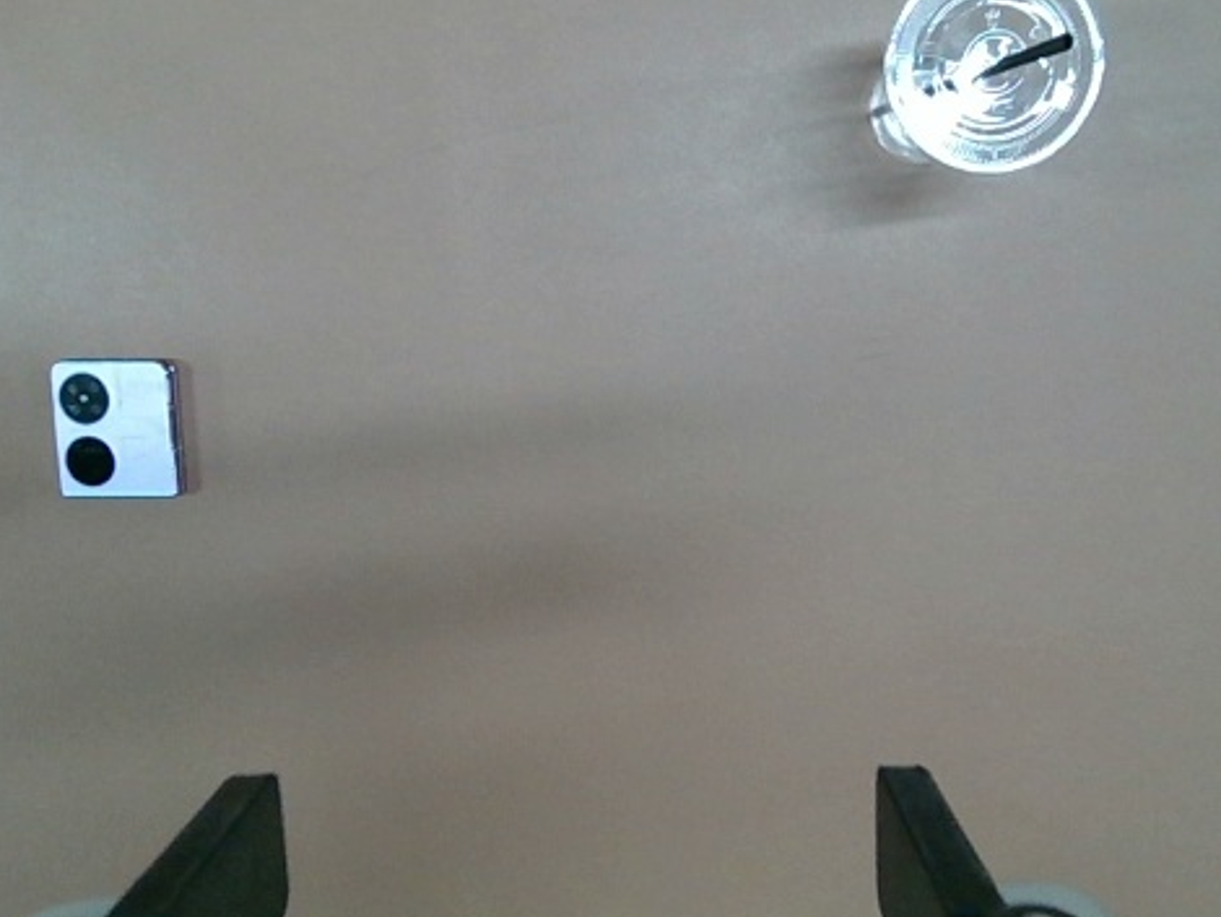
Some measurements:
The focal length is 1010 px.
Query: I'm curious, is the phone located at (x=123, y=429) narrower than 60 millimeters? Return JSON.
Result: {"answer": false}
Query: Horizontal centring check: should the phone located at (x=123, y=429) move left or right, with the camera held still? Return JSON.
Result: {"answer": "right"}
